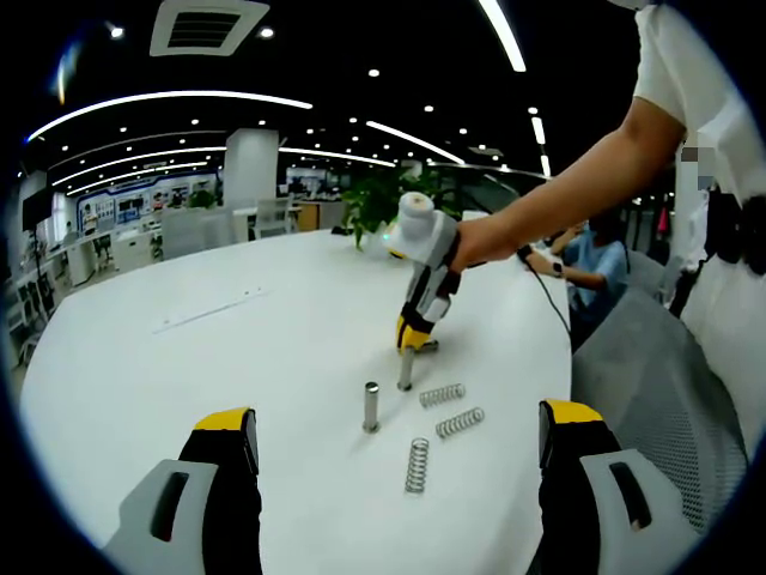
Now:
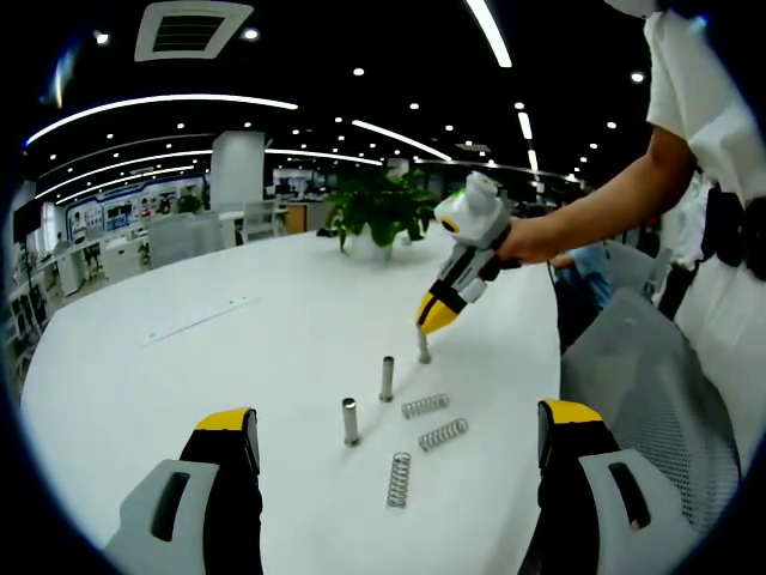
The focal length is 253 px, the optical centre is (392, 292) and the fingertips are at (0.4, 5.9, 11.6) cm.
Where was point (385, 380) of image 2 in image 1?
[405, 368]
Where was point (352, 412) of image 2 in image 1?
[374, 397]
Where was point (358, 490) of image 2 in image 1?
[376, 476]
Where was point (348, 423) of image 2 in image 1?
[369, 408]
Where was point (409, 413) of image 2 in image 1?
[427, 402]
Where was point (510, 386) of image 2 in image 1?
[522, 379]
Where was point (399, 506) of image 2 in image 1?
[417, 491]
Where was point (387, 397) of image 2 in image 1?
[405, 385]
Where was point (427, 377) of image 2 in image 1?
[443, 368]
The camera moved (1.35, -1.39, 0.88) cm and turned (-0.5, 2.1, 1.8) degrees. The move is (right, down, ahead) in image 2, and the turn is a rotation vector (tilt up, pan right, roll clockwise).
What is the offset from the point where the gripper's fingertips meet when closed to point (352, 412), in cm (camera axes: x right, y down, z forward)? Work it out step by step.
Match in image 1: (374, 397)
Lens distortion: too large to triangulate
Depth ≈ 19.4 cm
Right of the camera ≈ -3.4 cm
Down from the camera ≈ 10.1 cm
From the fingertips = (right, down, depth) − fingertips = (-3.4, 10.1, 19.4) − (0.4, 5.9, 11.6) = (-3.8, 4.2, 7.8) cm
Between the fingers? no
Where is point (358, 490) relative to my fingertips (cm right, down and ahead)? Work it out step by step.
Match in image 1: (376, 476)
Lens distortion: too large to triangulate
Depth ≈ 16.6 cm
Right of the camera ≈ -2.9 cm
Down from the camera ≈ 16.9 cm
From the fingertips = (right, down, depth) − fingertips = (-2.9, 16.9, 16.6) − (0.4, 5.9, 11.6) = (-3.3, 11.0, 5.0) cm
Between the fingers? no
